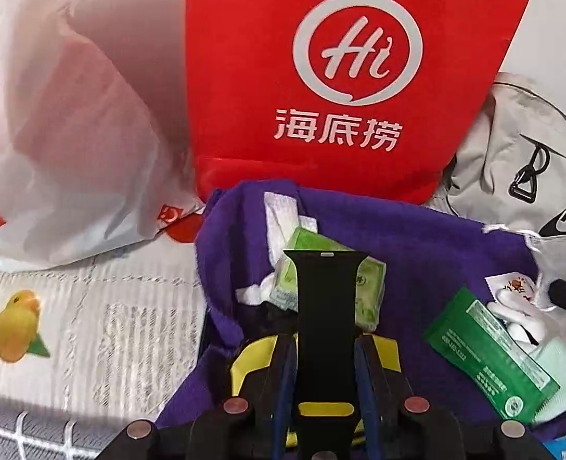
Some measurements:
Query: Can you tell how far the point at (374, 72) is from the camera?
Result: Estimated at 19.1 centimeters.
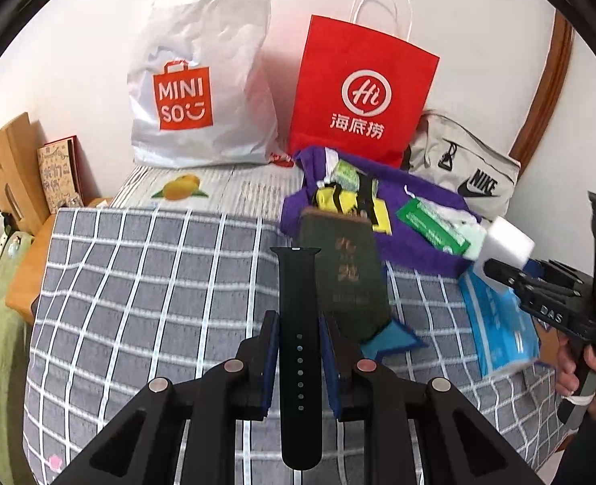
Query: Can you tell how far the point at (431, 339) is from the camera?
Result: Estimated at 23.8 centimeters.
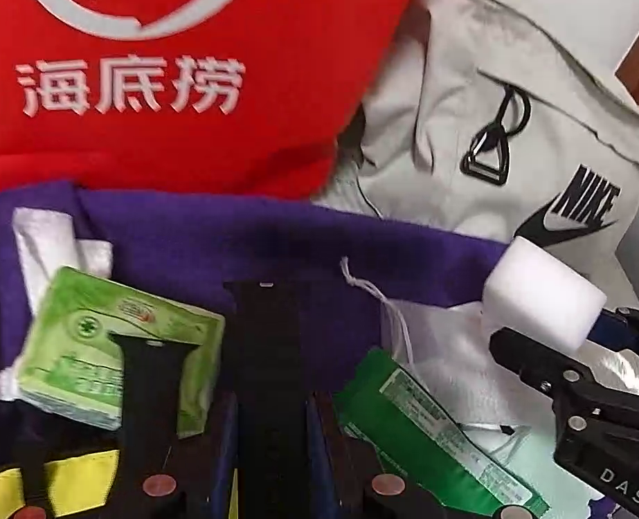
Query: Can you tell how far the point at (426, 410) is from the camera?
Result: Estimated at 18.1 centimeters.
